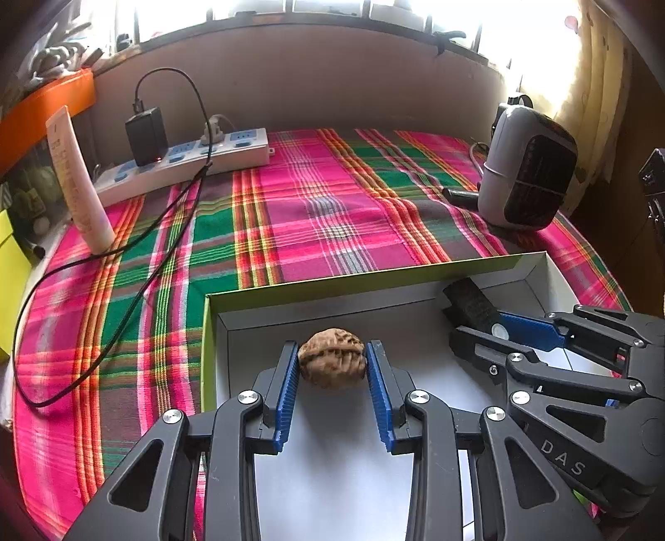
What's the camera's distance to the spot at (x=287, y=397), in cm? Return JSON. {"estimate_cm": 8.4}
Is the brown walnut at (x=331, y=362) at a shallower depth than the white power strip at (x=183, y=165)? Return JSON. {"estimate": true}
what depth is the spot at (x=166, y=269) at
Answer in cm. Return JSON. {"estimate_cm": 16.5}
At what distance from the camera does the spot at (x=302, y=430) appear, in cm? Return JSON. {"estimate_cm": 10.8}
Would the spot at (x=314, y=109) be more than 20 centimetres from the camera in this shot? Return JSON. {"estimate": true}
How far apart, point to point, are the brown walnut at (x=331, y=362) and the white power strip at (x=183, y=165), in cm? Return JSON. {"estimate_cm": 26.8}
